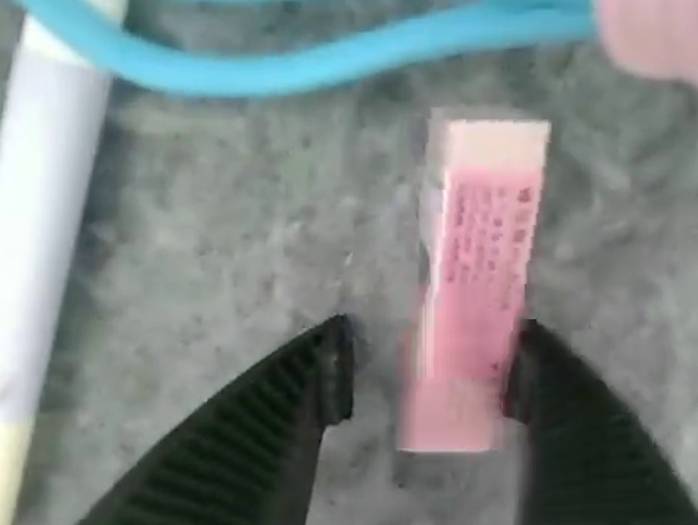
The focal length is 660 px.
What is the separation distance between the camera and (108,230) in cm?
11.3

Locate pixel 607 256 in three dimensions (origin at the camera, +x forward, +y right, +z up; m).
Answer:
(0.125, 0.050, 0.001)

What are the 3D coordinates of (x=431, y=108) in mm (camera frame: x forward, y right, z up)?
(112, 14, 26)

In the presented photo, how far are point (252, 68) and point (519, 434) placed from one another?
0.090 metres

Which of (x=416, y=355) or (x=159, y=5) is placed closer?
(x=159, y=5)

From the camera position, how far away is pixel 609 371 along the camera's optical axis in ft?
0.440

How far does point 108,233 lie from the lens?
0.372 ft

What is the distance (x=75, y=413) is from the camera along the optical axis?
0.405 ft

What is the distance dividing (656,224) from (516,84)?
40 millimetres

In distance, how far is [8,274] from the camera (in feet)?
0.348

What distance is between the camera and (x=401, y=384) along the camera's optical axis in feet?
0.424

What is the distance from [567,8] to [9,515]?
127mm

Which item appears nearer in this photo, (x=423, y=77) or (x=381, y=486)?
(x=423, y=77)

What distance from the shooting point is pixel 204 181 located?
11.2 centimetres

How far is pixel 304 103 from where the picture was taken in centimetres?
10.9

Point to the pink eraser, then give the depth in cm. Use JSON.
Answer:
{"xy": [472, 281], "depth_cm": 11.2}

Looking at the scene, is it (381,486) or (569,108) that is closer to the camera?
(569,108)
